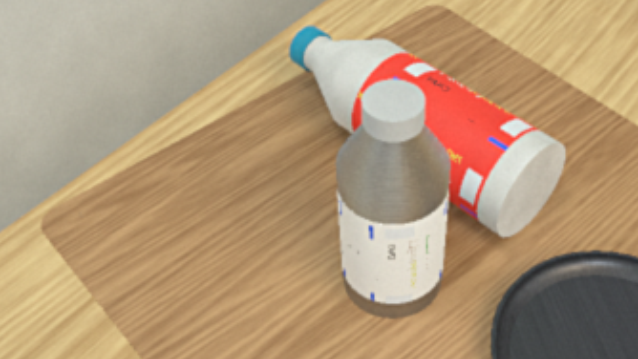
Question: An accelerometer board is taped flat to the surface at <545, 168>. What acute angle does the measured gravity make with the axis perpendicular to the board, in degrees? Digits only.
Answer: 90

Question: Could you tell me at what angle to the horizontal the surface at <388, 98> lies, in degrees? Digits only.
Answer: 0

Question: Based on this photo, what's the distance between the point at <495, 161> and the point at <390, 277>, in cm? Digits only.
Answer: 9.1

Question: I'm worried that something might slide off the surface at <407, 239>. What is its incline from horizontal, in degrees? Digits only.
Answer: 90

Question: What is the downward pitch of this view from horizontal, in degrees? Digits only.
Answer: 47

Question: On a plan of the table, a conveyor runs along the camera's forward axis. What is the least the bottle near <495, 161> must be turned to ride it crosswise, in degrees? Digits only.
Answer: 47

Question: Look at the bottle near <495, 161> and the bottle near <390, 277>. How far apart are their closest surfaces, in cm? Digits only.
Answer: 2.4

